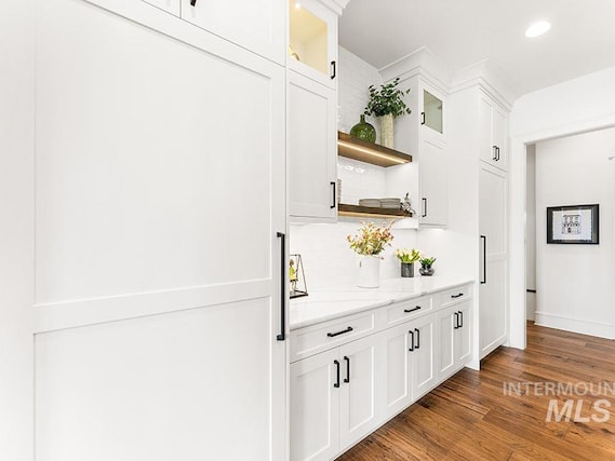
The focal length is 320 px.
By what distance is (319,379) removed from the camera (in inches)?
64.5

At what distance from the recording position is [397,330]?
2.09m

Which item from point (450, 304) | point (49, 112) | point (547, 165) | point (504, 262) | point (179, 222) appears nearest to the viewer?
point (49, 112)

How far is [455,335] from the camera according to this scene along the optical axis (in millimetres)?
2728

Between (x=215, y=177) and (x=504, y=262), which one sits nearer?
(x=215, y=177)

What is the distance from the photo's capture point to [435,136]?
116 inches

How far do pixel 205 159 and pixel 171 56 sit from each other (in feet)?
1.11

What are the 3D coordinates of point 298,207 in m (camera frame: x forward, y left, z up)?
(1.77, 0.04, 0.13)

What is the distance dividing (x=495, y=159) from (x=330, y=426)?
9.71 feet

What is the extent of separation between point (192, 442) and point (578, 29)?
361 centimetres

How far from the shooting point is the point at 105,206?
94 centimetres

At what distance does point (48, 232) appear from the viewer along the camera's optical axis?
854 millimetres

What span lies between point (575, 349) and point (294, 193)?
12.3 feet

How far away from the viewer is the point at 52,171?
0.86m

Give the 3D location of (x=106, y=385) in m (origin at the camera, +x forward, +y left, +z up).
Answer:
(0.94, 0.58, -0.45)

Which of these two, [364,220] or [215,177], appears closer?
[215,177]

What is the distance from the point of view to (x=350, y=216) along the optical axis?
2598 millimetres

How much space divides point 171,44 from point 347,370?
168 cm

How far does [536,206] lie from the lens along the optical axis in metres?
4.37

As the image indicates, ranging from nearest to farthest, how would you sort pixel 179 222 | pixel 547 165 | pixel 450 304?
1. pixel 179 222
2. pixel 450 304
3. pixel 547 165

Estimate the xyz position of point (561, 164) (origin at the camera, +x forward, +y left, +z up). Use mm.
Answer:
(4134, -3363, 872)

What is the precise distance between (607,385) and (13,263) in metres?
3.90

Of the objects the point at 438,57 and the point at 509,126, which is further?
the point at 509,126
